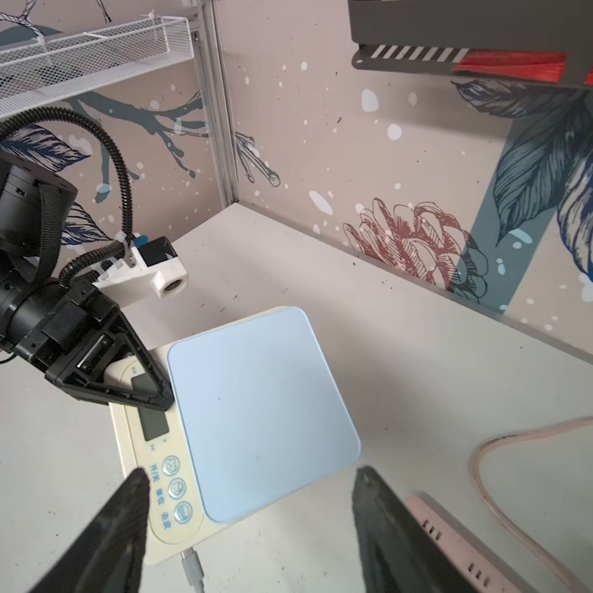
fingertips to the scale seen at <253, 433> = 15 centimeters
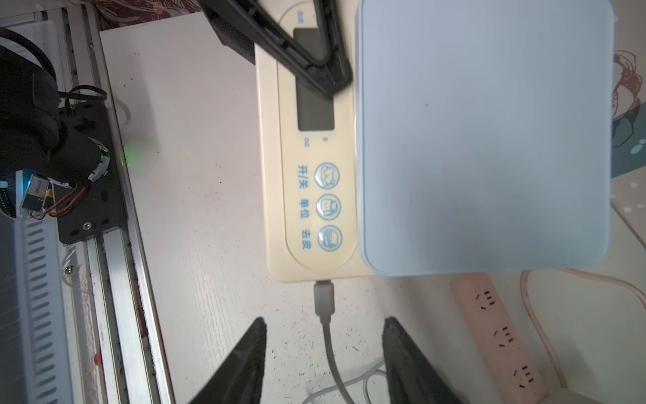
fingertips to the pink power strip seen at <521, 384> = 33 centimeters
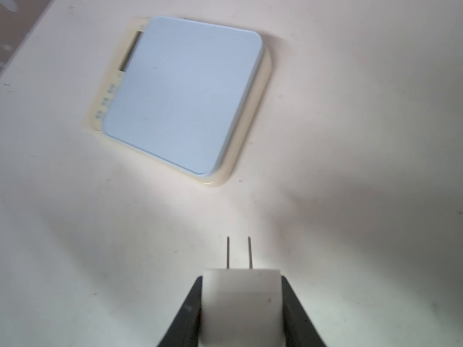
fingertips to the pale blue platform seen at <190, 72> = 17 centimeters
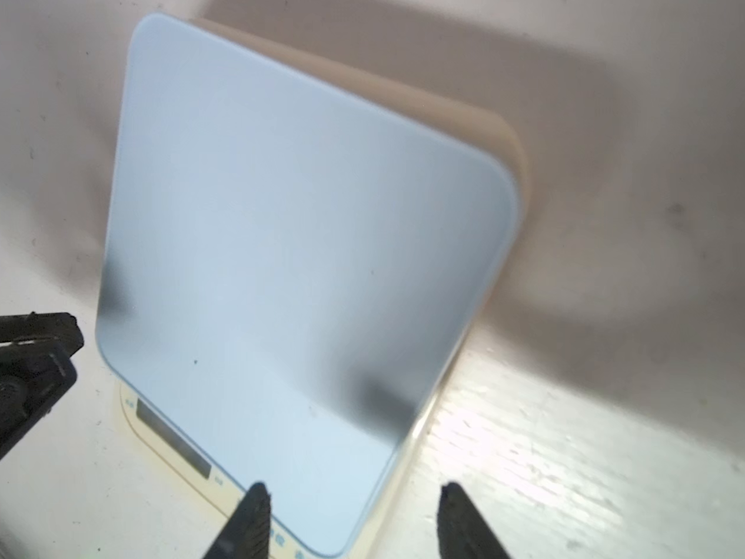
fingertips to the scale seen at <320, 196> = 7 centimeters
